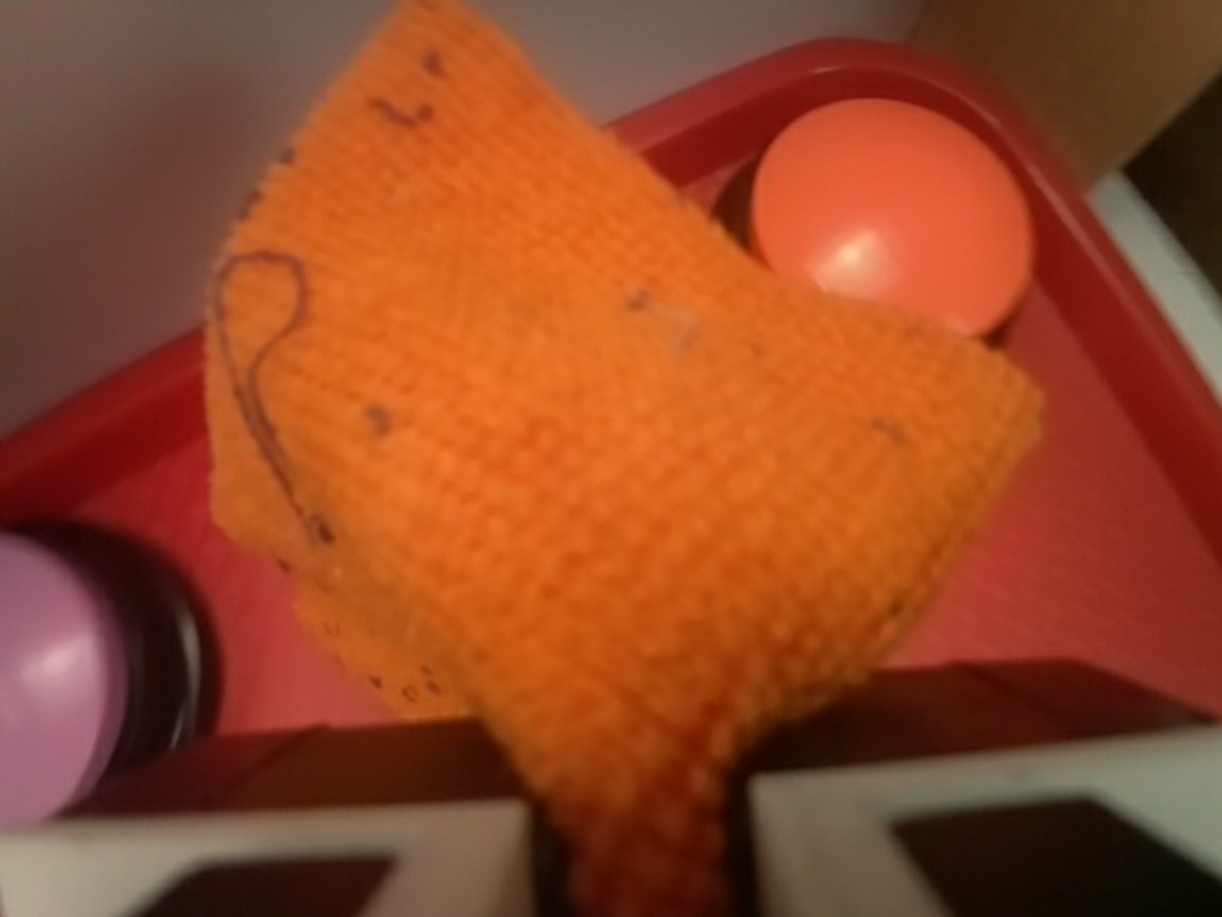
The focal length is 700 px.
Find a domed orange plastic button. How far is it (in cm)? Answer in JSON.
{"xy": [892, 206], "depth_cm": 16.8}
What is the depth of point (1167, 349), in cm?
18.8
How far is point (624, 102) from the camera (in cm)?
18.7
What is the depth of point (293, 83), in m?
0.14
